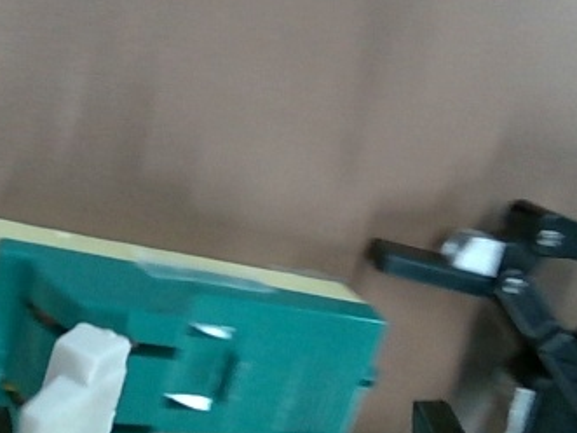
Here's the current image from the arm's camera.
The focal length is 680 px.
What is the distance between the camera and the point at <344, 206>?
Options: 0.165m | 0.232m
0.232m
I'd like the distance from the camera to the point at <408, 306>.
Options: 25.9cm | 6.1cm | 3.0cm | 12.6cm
25.9cm
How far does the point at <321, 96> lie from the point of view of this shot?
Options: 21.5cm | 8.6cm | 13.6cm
21.5cm
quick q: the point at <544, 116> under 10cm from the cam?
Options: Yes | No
No
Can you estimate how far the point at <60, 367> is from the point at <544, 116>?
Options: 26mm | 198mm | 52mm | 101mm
198mm
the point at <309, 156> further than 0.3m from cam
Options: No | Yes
No
